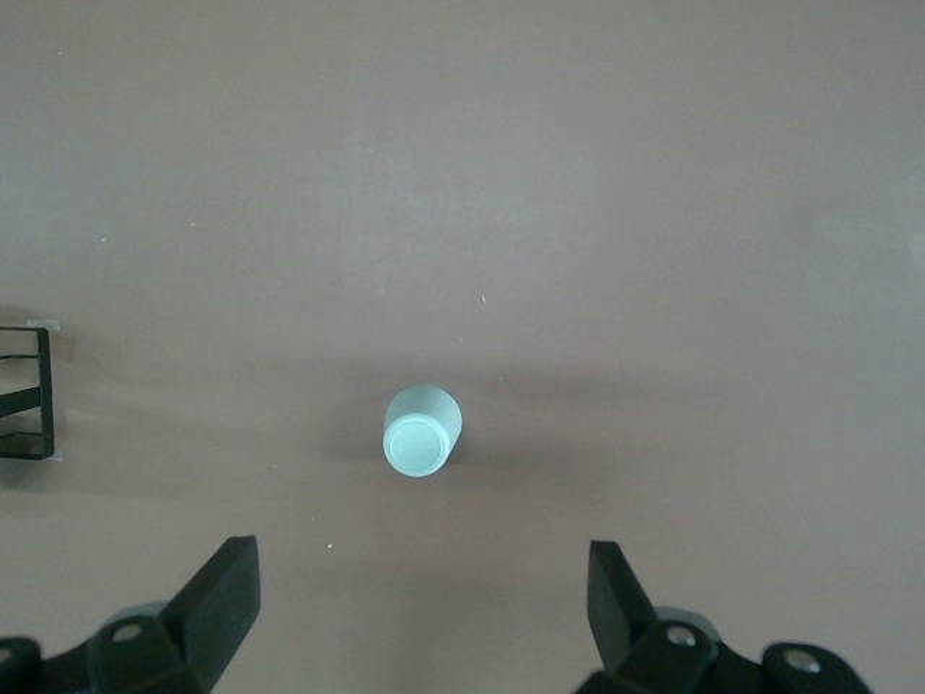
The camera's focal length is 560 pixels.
Sideways distance, fingertips to the light blue cup at (422, 415)?
23 millimetres to the left
Along the gripper's forward direction, how far do the fingertips have left to the light blue cup at (422, 415)?
307 millimetres
